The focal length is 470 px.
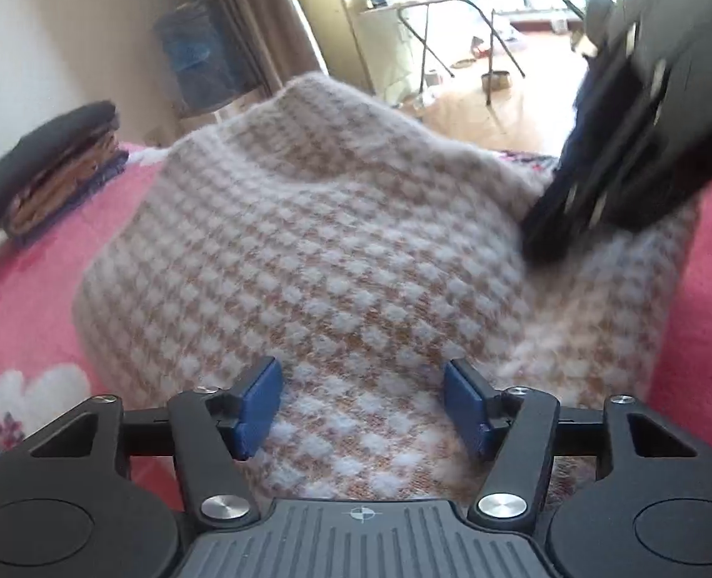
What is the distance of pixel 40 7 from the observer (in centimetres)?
107.1

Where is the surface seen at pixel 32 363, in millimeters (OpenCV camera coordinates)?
(-276, 67, 328)

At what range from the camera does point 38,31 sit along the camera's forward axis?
3.601 feet

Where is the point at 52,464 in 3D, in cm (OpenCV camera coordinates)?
(-5.3, 3.1, 6.5)

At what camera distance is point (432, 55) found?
77.68 inches

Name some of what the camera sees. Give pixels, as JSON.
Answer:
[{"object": "fuzzy beige-and-white checked sweater", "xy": [313, 239]}]

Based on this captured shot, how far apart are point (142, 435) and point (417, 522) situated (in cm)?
6.1

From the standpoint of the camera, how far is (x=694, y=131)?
97 millimetres

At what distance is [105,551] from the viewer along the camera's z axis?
5.0 cm

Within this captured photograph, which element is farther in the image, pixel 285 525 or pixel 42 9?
pixel 42 9

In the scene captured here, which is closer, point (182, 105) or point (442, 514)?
point (442, 514)

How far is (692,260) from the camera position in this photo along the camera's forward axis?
0.680ft

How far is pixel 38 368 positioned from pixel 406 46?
200.3 cm

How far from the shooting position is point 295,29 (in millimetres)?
1421

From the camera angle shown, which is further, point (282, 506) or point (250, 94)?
point (250, 94)

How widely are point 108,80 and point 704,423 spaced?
5.754ft

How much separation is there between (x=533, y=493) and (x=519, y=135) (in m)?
1.58

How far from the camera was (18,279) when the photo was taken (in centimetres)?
48.4
